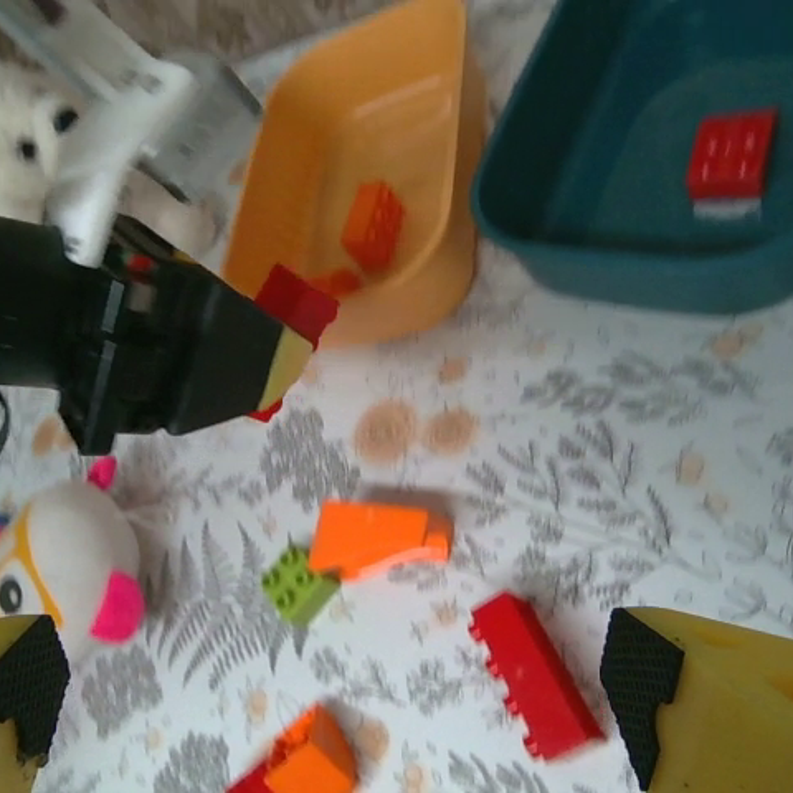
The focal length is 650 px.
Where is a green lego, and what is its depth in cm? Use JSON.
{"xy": [298, 590], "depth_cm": 34.6}
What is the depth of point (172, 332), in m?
0.220
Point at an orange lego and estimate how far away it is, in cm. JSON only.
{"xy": [360, 537], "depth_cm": 32.4}
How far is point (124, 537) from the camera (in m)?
0.415
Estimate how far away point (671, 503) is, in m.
0.281
